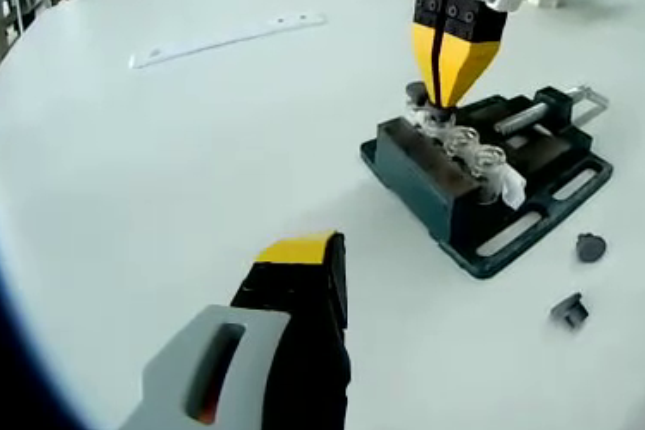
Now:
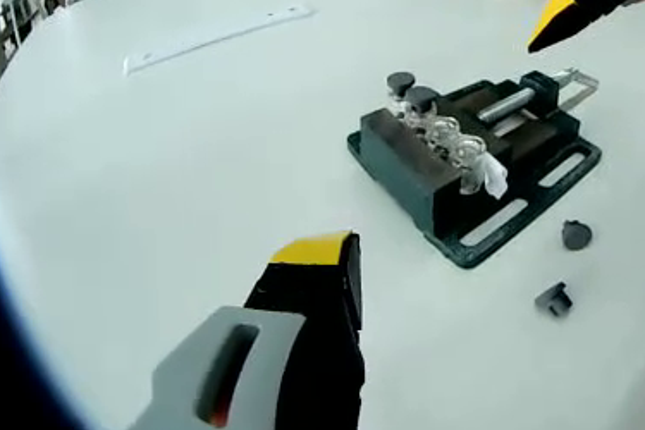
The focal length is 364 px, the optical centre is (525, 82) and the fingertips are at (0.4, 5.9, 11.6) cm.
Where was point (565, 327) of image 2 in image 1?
[579, 337]
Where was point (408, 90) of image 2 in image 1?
[426, 100]
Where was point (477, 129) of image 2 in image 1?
[495, 141]
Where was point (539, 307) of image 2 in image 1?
[555, 317]
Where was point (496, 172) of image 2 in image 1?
[514, 183]
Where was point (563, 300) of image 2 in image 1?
[579, 310]
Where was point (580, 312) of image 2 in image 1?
[595, 322]
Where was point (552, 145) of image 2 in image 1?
[566, 159]
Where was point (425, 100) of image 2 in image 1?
[444, 110]
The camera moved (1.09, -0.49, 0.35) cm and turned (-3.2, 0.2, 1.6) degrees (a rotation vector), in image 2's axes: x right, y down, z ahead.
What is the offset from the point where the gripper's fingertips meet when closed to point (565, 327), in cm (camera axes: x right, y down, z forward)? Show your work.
Match in image 1: (579, 337)
Lens distortion: too large to triangulate
Estimated depth ≈ 15.8 cm
Right of the camera ≈ 2.1 cm
Down from the camera ≈ 12.8 cm
From the fingertips = (right, down, depth) − fingertips = (2.1, 12.8, 15.8) − (0.4, 5.9, 11.6) = (1.7, 6.9, 4.2) cm
Between the fingers? no
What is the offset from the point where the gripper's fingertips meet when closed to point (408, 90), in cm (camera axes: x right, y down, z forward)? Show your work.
Match in image 1: (426, 100)
Lens distortion: too large to triangulate
Estimated depth ≈ 21.2 cm
Right of the camera ≈ -7.1 cm
Down from the camera ≈ 0.5 cm
From the fingertips = (right, down, depth) − fingertips = (-7.1, 0.5, 21.2) − (0.4, 5.9, 11.6) = (-7.5, -5.4, 9.6) cm
Between the fingers? no
